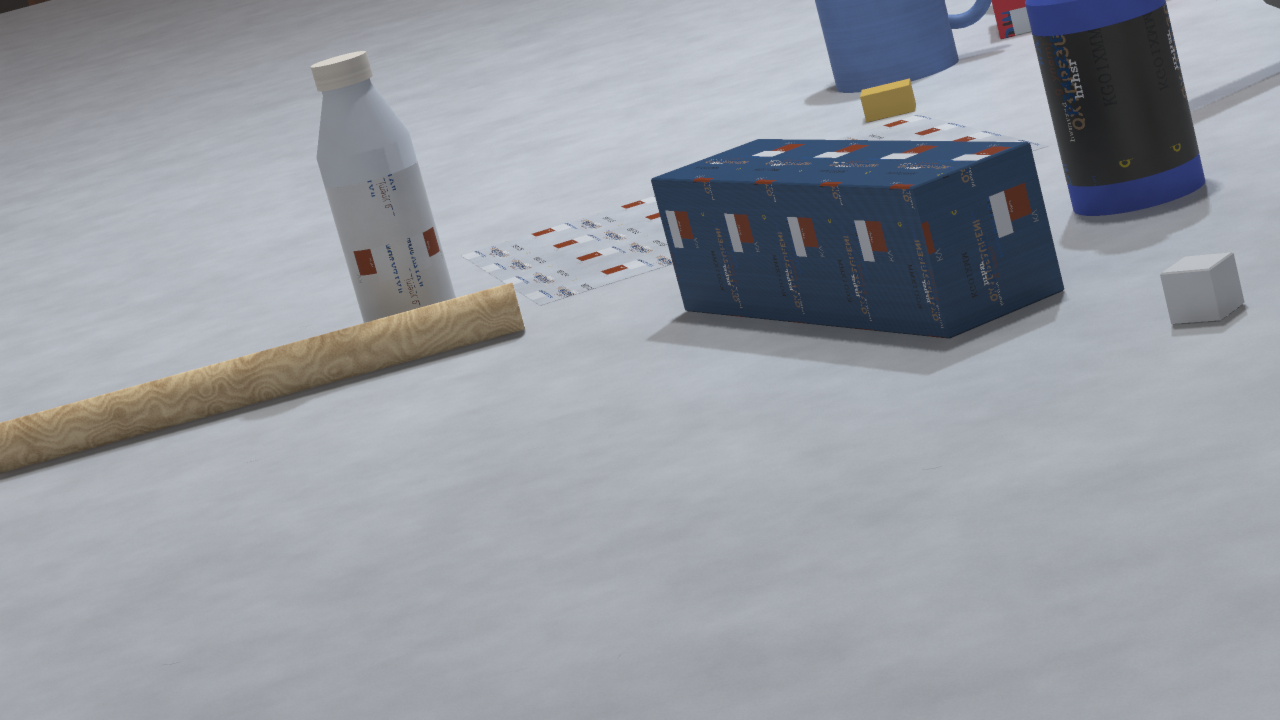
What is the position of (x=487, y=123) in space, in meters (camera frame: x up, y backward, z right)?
(0.180, -2.337, -0.116)

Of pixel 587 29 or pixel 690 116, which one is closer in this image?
pixel 690 116

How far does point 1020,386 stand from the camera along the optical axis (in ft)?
4.048

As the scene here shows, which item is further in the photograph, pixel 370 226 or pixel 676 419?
pixel 370 226

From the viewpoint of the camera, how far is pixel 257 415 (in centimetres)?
155.1

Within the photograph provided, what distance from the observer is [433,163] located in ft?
7.261

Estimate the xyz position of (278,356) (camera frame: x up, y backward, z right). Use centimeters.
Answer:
(0.2, -156.5, -18.4)

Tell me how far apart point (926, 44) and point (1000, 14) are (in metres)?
0.091

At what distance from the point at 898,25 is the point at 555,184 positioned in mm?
247

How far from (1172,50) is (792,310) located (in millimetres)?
228

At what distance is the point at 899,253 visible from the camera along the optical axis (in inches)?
53.02

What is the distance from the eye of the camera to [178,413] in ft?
5.131

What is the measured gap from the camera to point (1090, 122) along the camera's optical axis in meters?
1.478

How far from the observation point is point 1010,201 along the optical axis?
4.423 ft

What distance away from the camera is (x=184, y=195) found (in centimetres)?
238.7

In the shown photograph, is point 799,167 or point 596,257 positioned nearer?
point 799,167

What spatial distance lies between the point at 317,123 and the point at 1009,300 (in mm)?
1332
